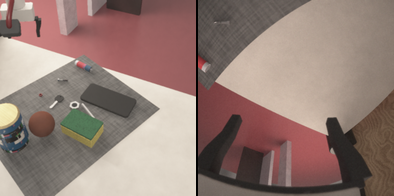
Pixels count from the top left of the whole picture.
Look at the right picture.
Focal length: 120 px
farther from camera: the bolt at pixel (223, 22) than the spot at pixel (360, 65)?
no
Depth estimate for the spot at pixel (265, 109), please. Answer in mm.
1344 mm
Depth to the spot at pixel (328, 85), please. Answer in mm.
210 mm
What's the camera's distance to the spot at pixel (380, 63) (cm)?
18.0 cm
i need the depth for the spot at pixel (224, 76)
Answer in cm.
19.2 cm
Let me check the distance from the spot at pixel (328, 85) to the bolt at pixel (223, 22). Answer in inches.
8.4 in
